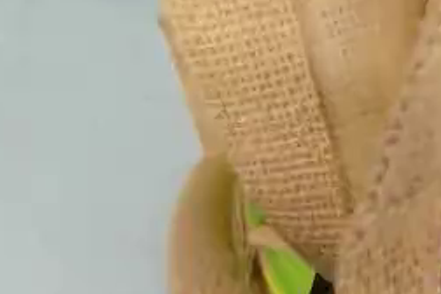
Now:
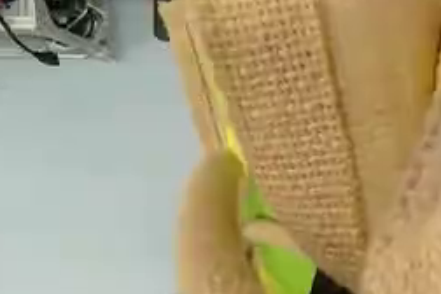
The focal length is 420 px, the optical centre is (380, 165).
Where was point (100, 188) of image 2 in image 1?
[136, 59]
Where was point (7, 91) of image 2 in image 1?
out of view
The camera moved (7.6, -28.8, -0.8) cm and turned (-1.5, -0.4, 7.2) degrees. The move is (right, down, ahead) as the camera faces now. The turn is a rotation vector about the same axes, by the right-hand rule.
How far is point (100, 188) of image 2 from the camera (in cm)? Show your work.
Same point in image 1: (136, 59)
Lens distortion: small
Without the rotation = (136, 59) rotated by (1.5, 0.4, -7.2) degrees = (126, 79)
Parallax in y = 79 - 188 = -109 px
Pixels from centre = 79 - 165 = -86 px
Depth = (focal length · move down - pixels from centre · move ahead) / parallax = (420 · (-28.8) - (-86) · (-0.8)) / (-109) = (-12096 - 68.8) / (-109) = -12164.8 / (-109) = 111.6 cm
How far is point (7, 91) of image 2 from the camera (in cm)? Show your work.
Same point in image 1: out of view, so can't triangulate
Depth by eye ≈ 104.9 cm
